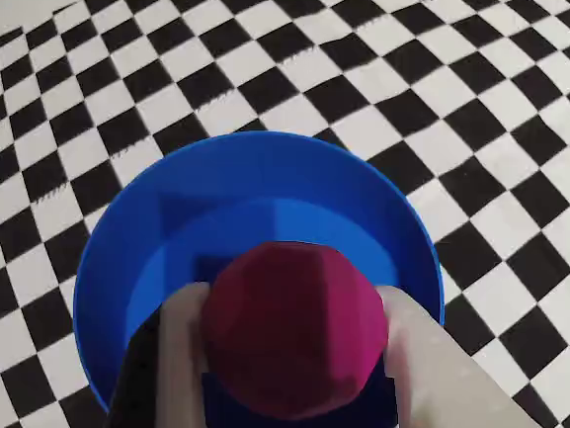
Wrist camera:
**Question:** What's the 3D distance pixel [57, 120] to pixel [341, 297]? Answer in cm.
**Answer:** Approximately 17.6 cm.

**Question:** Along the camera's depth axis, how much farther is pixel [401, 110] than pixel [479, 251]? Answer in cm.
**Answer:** Approximately 2.9 cm.

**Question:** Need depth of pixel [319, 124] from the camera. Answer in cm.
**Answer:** Approximately 20.6 cm.

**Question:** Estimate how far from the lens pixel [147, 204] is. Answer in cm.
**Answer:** Approximately 16.4 cm.

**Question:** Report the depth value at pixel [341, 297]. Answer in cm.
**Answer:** Approximately 10.1 cm.

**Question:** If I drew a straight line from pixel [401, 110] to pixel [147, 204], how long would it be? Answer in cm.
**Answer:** Approximately 10.5 cm.

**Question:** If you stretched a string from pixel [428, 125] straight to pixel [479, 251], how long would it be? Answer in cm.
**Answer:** Approximately 5.5 cm.

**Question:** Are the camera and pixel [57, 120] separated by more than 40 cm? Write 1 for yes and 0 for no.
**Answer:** 0

